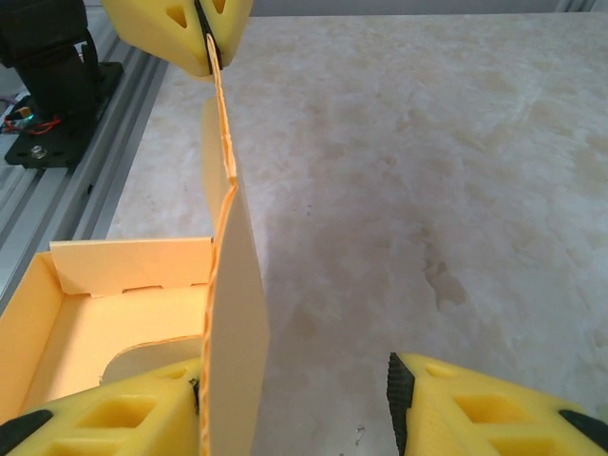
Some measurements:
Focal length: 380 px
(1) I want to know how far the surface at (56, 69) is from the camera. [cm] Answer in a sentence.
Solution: From the viewpoint of this photo, the surface at (56, 69) is 37.4 cm away.
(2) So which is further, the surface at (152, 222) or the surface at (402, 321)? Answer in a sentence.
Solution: When the surface at (152, 222) and the surface at (402, 321) are compared by camera distance, the farther is the surface at (152, 222).
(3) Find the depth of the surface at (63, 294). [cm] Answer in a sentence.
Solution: Relative to the camera, the surface at (63, 294) sits at a depth of 26.2 cm.
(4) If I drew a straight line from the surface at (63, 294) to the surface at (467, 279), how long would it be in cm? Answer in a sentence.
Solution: A string stretched from the surface at (63, 294) to the surface at (467, 279) would measure 30.2 cm.
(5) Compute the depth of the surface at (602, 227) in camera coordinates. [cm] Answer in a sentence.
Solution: From the viewpoint of this photo, the surface at (602, 227) is 32.8 cm away.
